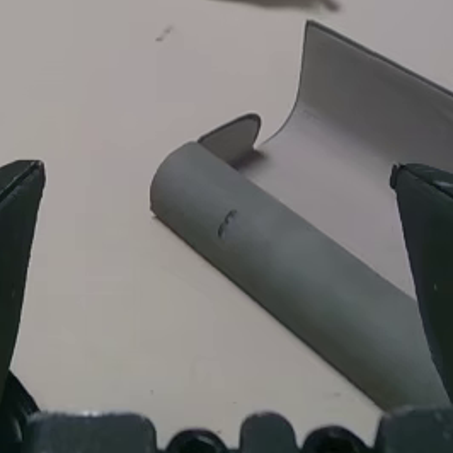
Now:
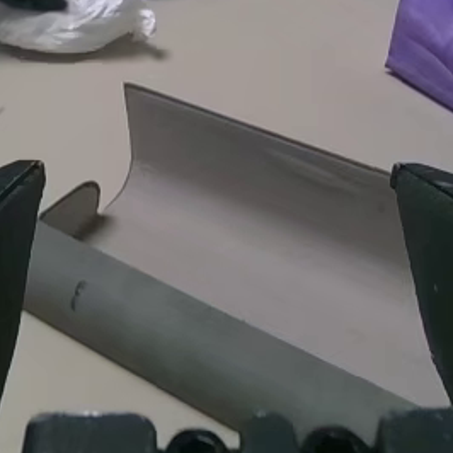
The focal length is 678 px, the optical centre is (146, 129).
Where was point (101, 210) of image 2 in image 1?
[257, 145]
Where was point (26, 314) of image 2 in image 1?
[170, 232]
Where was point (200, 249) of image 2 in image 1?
[353, 205]
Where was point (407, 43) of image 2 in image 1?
out of view
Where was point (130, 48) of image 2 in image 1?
out of view
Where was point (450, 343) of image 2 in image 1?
on the gripper
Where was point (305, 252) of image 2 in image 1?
out of view
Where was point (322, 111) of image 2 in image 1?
out of view
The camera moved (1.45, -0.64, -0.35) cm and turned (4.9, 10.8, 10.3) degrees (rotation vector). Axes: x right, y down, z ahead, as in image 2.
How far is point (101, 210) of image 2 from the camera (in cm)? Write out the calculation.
In image 1: (257, 145)
Lens distortion: small
Without the rotation = (257, 145) rotated by (-4.9, -10.8, -10.3) degrees = (135, 194)
Disparity in x = 135 - 101 = 34 px
Pixels from centre = 135 - 146 = -11 px
Depth = (focal length * move right - pixels from centre * move ahead) / disparity = (678 * 1.45 - (-11) * (-0.35)) / 34 = (983.1 - 3.85) / 34 = 979.25 / 34 = 28.8 cm
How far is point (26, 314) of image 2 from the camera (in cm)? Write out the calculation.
In image 1: (170, 232)
Lens distortion: small
Without the rotation = (170, 232) rotated by (-4.9, -10.8, -10.3) degrees = (65, 299)
Disparity in x = 65 - 26 = 39 px
Pixels from centre = 65 - 146 = -81 px
Depth = (focal length * move right - pixels from centre * move ahead) / disparity = (678 * 1.45 - (-81) * (-0.35)) / 39 = (983.1 - 28.35) / 39 = 954.75 / 39 = 24.5 cm
